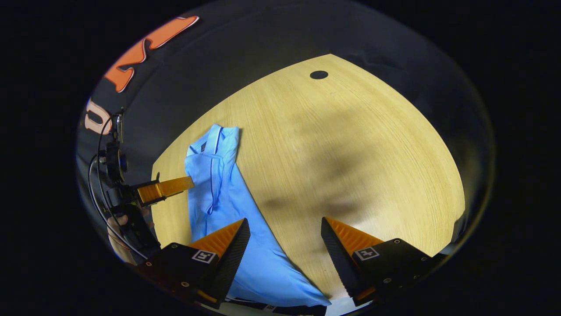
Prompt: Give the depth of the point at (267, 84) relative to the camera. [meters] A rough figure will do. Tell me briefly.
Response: The depth is 0.40 m.

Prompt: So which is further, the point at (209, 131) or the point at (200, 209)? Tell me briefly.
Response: The point at (209, 131) is farther.

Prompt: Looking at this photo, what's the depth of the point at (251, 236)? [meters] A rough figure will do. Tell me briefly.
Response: Looks like 0.22 m.

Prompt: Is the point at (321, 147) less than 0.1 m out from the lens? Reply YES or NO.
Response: NO

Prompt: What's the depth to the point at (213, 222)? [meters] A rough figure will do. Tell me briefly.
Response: Looks like 0.27 m.

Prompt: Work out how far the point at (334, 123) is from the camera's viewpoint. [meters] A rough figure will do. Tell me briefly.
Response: I'd estimate 0.25 m.

